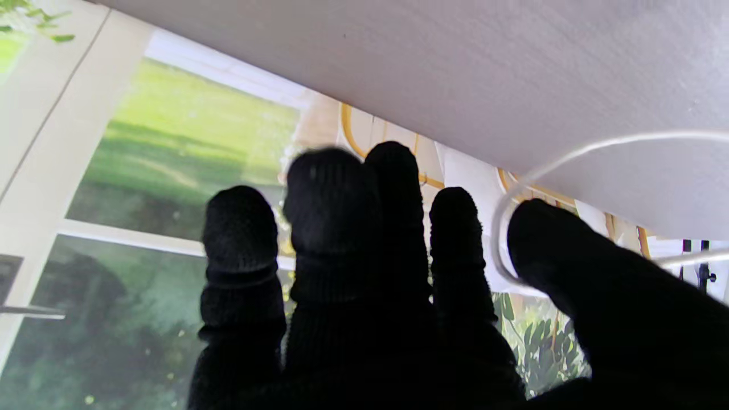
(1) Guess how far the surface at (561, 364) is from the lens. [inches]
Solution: 26.1 inches
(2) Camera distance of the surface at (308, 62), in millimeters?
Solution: 309 millimeters
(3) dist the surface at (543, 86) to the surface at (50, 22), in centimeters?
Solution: 44.4 centimeters
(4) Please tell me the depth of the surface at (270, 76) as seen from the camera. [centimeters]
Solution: 34.9 centimeters
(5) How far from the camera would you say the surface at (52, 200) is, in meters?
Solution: 0.255 meters
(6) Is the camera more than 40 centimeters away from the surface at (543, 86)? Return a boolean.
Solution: false
